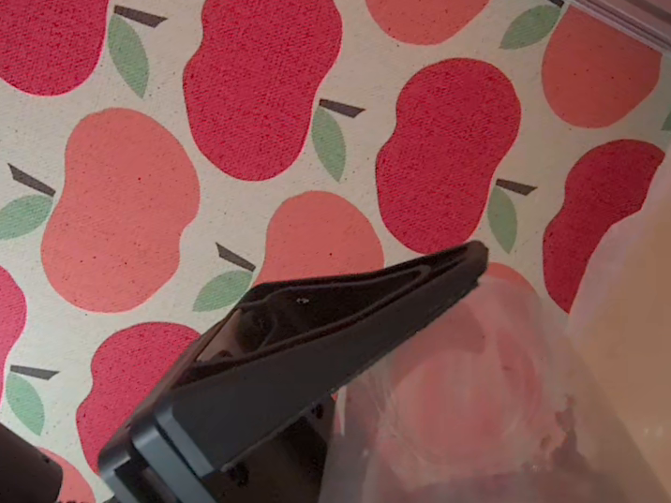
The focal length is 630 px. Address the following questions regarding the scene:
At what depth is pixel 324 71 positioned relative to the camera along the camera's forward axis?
0.62m

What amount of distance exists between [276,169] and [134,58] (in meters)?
0.16

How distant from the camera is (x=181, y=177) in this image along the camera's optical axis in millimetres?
609

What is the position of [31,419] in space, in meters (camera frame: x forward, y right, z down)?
(0.631, -0.319, 0.164)

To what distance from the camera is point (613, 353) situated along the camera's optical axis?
219 millimetres

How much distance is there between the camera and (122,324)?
0.63m

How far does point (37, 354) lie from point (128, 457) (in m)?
0.55

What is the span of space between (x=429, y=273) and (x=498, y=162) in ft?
1.77

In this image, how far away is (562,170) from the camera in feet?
2.24

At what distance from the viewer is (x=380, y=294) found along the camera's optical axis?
15.4 centimetres

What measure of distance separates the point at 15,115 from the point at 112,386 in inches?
10.40

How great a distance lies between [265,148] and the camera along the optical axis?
62.0cm

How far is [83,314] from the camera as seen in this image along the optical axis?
2.030 feet

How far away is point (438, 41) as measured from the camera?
630 millimetres

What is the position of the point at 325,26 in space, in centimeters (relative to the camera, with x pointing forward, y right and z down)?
(60.8, -1.1, -19.5)

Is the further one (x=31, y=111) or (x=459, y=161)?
(x=459, y=161)

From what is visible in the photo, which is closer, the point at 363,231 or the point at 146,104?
the point at 146,104

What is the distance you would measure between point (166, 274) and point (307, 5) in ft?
0.91

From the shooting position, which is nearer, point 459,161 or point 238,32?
point 238,32

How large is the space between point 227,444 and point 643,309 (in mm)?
150

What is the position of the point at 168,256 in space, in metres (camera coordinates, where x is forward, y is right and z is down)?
(0.622, -0.168, 0.005)
